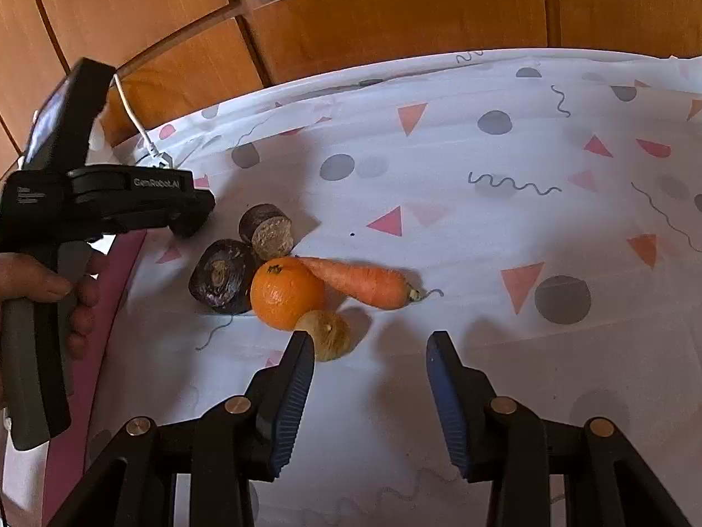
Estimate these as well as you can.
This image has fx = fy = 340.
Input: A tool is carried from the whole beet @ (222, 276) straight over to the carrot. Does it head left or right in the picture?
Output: Right.
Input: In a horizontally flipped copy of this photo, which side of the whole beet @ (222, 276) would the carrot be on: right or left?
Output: Left.
